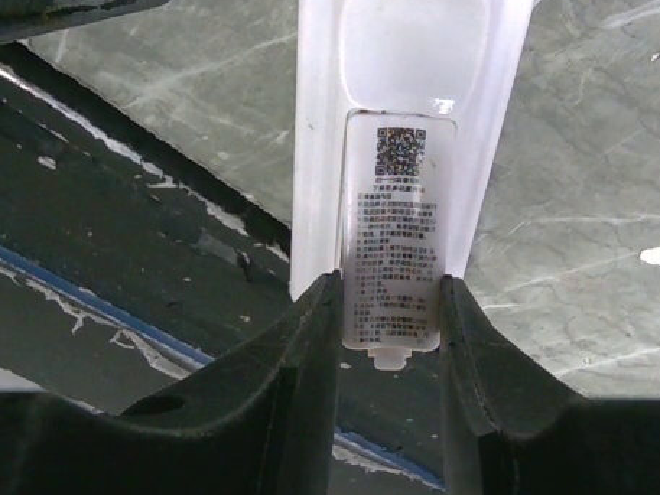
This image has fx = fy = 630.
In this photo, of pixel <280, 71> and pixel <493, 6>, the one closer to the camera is pixel <493, 6>.
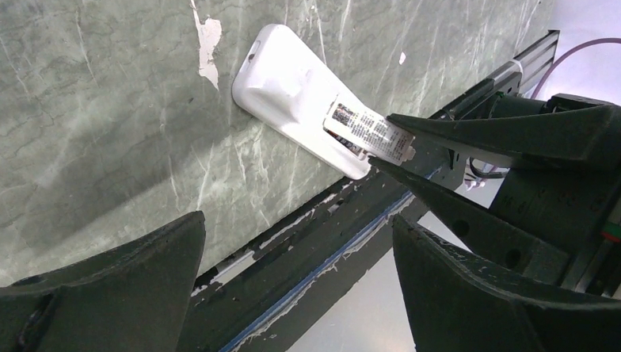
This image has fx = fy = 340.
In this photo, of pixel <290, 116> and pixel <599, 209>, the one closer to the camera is pixel <599, 209>.
